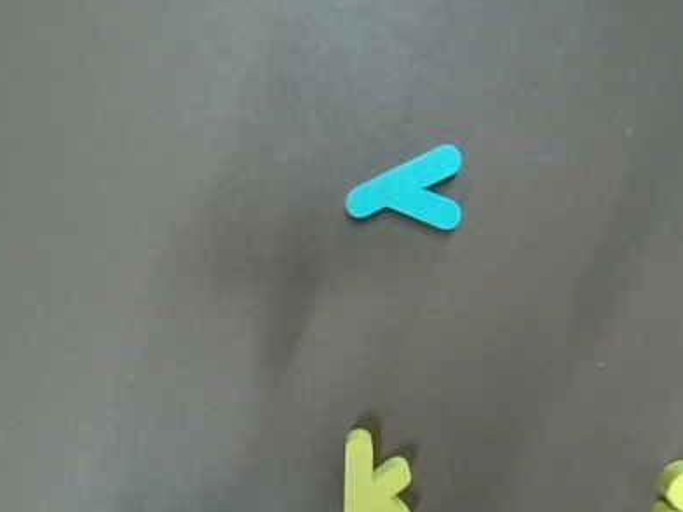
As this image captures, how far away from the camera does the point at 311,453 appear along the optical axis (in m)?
0.210

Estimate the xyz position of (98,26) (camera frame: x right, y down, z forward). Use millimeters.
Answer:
(-66, -62, 195)

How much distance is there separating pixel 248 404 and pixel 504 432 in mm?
82

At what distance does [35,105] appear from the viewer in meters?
0.197

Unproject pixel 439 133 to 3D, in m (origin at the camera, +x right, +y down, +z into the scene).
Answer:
(0.029, -0.035, 0.198)

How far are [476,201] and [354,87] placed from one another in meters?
0.048

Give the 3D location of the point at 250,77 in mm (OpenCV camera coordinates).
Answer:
(-25, -49, 196)

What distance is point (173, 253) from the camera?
0.202m

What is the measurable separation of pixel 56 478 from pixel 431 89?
0.165 metres

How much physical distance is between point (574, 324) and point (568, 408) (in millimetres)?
28

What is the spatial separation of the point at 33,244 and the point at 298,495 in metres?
0.111

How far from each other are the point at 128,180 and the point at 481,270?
10.7 cm

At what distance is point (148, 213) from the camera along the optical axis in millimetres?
201

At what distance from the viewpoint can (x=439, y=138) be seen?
199 mm

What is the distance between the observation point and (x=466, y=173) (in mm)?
200

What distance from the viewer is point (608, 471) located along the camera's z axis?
0.694ft

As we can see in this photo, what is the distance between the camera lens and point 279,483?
8.33 inches

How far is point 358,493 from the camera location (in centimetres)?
20.5
